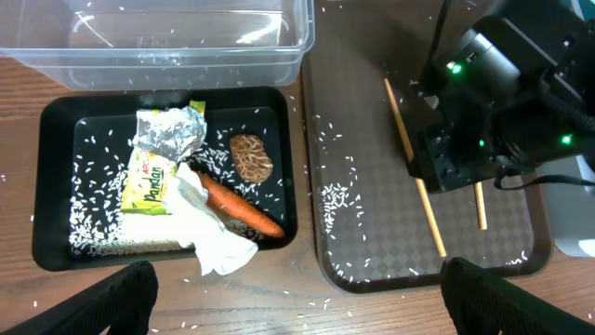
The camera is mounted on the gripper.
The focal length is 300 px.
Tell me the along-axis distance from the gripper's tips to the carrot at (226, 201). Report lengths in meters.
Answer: 0.216 meters
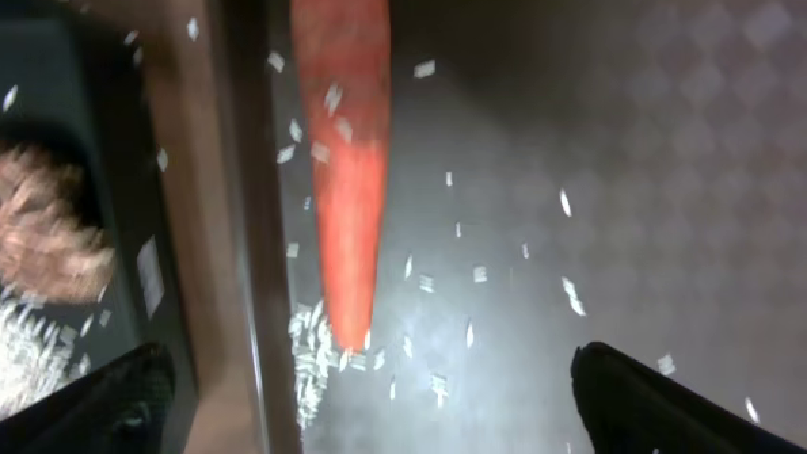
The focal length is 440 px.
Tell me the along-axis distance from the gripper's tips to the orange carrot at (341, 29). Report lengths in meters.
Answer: 0.060 meters
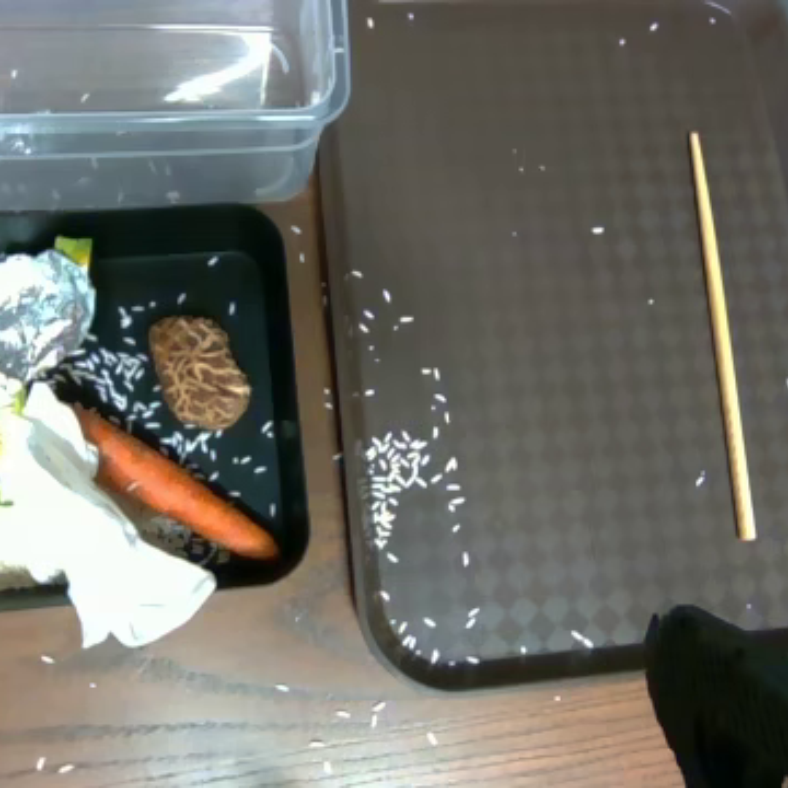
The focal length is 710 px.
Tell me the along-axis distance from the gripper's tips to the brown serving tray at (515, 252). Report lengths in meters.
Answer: 0.327 meters
